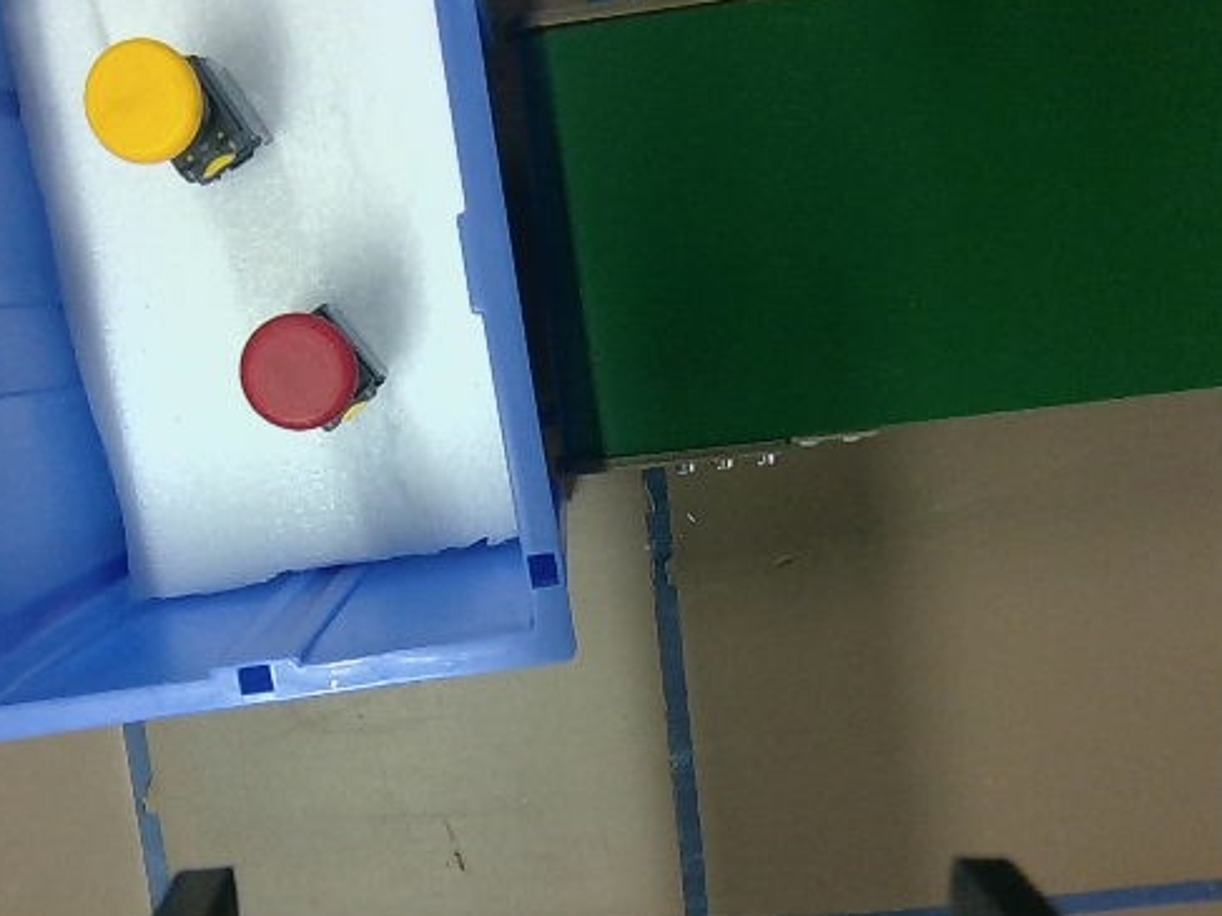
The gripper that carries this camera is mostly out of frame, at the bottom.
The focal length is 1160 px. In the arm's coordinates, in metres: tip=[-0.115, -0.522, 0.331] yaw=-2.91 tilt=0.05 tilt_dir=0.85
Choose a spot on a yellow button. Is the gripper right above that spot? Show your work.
Yellow button: pixel (144, 94)
Spot straight below the gripper: (560, 566)
Gap right in the picture: about -0.131 m
Gap up in the picture: about 0.149 m
Picture right, in the arm's axes = (cos(yaw), sin(yaw)) = (cos(-2.91), sin(-2.91)) = (-0.973, -0.230)
Picture up, in the arm's axes = (-sin(yaw), cos(yaw)) = (0.230, -0.973)
Move = gap right * picture right + gap up * picture up = -0.131 * (-0.973, -0.230) + 0.149 * (0.230, -0.973) = (0.162, -0.115) m
Goal = tip + move = (-0.115, -0.522) + (0.162, -0.115) = (0.047, -0.637) m
Length of the move = sqrt(0.162^2 + (-0.115)^2) = 0.199 m
Lined up (within 0.02 m)? 0.199 >= 0.02, so no
